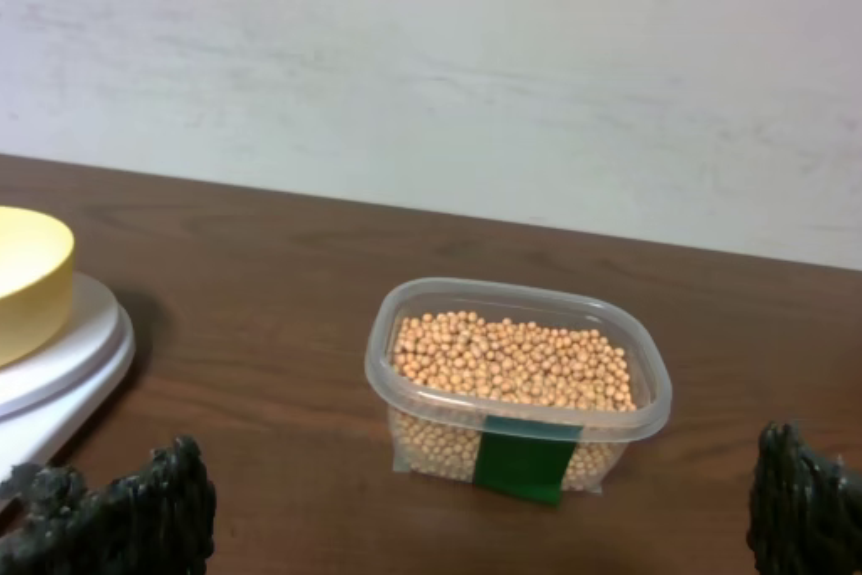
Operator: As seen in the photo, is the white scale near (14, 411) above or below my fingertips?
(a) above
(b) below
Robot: (a)
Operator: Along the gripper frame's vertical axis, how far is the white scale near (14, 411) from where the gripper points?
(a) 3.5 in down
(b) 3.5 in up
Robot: (a)
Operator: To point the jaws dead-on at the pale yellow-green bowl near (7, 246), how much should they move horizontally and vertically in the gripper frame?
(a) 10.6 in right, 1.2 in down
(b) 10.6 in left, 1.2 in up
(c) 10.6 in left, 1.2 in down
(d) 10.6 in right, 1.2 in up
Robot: (c)
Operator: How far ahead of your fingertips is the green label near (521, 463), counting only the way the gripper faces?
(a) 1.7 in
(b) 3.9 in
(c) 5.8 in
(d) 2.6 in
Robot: (c)
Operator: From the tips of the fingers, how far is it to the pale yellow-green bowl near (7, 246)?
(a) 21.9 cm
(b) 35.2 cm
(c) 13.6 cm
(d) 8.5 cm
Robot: (b)
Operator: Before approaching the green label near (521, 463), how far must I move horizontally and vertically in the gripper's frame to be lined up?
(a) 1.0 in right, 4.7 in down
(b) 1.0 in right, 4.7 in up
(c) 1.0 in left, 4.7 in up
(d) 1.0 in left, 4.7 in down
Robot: (a)
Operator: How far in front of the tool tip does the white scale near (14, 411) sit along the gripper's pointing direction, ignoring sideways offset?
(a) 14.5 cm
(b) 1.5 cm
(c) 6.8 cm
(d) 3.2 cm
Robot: (a)
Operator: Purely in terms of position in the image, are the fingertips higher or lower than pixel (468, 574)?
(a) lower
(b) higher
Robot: (b)
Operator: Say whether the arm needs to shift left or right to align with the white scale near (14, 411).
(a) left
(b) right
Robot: (a)
